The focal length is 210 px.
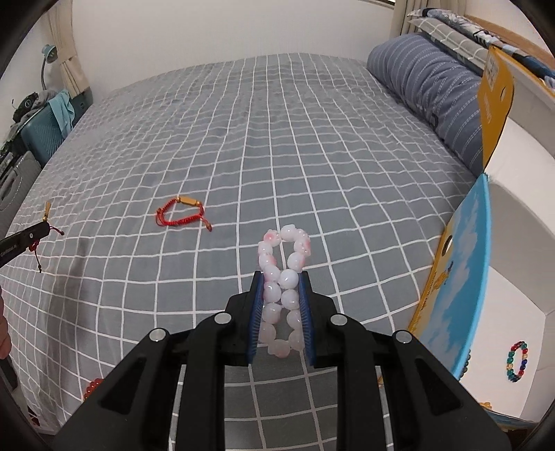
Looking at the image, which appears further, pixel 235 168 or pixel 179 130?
pixel 179 130

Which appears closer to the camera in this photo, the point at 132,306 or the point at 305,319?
the point at 305,319

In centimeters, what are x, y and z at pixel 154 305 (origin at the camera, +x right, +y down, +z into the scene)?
(-14.0, 8.7, 19.0)

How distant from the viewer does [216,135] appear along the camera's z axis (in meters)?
0.419

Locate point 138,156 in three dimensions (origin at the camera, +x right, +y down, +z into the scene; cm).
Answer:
(-33.0, -15.6, 38.6)

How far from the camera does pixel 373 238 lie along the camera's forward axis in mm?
244

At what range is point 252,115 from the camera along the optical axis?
0.479m

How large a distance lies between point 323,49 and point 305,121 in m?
0.672

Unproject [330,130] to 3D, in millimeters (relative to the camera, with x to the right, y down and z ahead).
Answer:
(104, -210, 430)

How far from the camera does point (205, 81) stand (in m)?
0.650

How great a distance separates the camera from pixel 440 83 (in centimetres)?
36.4

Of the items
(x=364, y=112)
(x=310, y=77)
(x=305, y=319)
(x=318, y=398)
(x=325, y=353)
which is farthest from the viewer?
(x=310, y=77)

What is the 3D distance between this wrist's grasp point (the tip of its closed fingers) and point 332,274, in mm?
102

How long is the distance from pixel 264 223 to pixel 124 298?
0.660 feet

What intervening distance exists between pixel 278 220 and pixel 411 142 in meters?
0.394

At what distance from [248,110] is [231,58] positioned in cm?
55.9

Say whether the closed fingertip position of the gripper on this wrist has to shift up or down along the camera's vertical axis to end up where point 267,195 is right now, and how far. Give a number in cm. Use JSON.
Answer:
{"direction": "up", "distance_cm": 7.9}

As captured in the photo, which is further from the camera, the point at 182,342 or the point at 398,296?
the point at 398,296

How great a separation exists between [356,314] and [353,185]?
19.2 cm

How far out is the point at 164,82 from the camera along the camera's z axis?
0.661 metres

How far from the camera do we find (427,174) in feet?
1.090

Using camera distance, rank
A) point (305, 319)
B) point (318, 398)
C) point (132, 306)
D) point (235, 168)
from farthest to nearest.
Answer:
point (235, 168) > point (132, 306) > point (318, 398) > point (305, 319)

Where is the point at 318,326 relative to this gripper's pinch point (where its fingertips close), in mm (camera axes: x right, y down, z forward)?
(12, 1, -56)

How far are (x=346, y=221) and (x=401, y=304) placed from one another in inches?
4.79

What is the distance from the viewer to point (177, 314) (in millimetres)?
186

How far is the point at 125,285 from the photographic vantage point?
201 millimetres

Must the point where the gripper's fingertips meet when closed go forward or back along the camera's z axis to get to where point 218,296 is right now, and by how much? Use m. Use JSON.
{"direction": "forward", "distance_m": 0.072}
